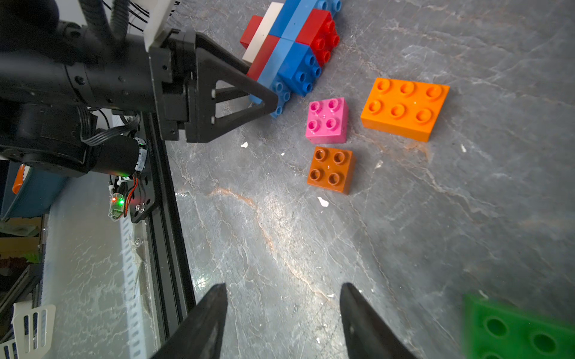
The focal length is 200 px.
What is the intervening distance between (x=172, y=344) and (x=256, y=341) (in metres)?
0.159

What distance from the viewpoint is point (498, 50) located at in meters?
0.138

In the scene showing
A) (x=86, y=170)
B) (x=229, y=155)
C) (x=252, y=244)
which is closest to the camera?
(x=252, y=244)

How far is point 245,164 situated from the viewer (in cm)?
23.5

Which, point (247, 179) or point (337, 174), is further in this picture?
point (247, 179)

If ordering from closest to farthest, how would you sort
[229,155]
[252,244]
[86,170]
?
1. [252,244]
2. [229,155]
3. [86,170]

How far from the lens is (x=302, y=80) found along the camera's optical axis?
0.638 ft

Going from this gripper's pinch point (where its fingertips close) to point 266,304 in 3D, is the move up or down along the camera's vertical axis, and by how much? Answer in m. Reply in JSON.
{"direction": "down", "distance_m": 0.060}

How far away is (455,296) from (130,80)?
0.875ft

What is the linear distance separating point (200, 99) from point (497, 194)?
0.212 m

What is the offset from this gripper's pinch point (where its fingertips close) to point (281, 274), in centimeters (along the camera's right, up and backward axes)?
(-0.1, -3.3, -9.3)

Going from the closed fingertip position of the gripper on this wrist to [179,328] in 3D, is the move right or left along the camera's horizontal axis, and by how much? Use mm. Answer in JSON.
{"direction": "left", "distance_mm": 35}

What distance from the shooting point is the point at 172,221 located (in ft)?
0.942

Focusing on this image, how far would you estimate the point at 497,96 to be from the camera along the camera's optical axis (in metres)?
0.134

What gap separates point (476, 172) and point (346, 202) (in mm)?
86

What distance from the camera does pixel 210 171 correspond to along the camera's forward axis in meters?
0.264

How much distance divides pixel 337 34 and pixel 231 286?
0.268m

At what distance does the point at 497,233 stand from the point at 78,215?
68.1 cm

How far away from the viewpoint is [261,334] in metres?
0.187

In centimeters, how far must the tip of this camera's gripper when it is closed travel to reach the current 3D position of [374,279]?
9.0

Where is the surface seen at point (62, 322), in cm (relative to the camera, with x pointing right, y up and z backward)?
(-43.7, -26.6, -40.0)

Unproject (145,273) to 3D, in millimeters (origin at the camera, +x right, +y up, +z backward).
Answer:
(-194, -126, -286)

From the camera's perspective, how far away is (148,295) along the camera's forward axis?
0.273m

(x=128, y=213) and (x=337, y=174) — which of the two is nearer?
(x=337, y=174)

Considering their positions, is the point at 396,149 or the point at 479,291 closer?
the point at 479,291

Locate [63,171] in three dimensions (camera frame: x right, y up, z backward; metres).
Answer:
(-0.291, 0.009, -0.267)

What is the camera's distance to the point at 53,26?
13.0cm
